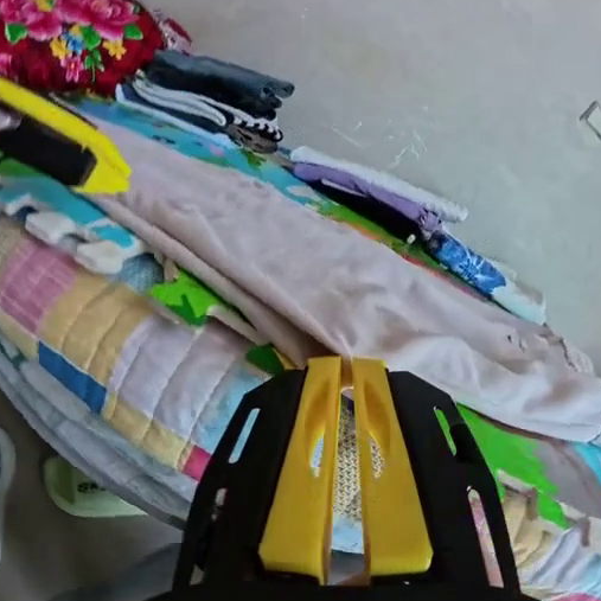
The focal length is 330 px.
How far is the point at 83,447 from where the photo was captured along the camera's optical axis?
296 millimetres

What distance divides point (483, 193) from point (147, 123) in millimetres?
977

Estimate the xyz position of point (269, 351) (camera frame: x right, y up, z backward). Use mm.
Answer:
(-20, -31, -206)

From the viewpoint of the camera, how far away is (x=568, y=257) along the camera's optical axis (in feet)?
3.142

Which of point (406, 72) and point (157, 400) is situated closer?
point (157, 400)

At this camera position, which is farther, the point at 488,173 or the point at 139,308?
the point at 488,173

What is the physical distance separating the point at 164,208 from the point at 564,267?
1.267 m

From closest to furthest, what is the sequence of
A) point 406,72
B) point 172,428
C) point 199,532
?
point 199,532
point 172,428
point 406,72

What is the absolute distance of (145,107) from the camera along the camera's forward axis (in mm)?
745

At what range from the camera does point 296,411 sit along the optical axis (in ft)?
0.294

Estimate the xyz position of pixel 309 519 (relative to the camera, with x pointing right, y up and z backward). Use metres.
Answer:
(0.001, -0.045, -0.059)

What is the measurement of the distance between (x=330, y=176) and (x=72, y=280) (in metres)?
0.685

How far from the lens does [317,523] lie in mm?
59

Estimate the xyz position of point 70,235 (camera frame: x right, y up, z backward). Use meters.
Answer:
(-0.173, 0.055, -0.224)

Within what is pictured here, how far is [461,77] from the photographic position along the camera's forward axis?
87.2 cm

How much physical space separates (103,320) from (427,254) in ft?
2.496

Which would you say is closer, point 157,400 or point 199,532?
point 199,532

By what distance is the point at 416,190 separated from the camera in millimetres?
783

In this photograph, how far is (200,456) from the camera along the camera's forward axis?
189 mm

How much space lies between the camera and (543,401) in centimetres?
26.3

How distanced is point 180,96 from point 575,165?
1.182 m

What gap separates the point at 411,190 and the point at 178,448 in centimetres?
78.2

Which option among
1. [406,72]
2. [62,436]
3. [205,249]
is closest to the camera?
[205,249]
